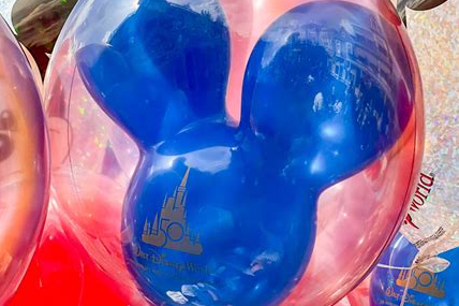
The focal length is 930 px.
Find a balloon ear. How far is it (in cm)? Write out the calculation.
Position in the image: (327, 89)
Edges: (312, 184), (342, 3)
Size in the image = √((342 − 312)² + (184 − 3)²) = 183 px
True size ≈ 17.7 cm
Depth = focal length × true size / size in the image = 930 × 17.7 / 183 = 90.0 cm
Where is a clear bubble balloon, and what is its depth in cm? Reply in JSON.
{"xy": [234, 125], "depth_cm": 91.3}
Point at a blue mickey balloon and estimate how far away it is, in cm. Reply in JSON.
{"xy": [227, 166], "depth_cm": 90.2}
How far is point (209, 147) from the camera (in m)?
0.91
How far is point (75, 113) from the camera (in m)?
0.97
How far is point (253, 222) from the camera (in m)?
0.91
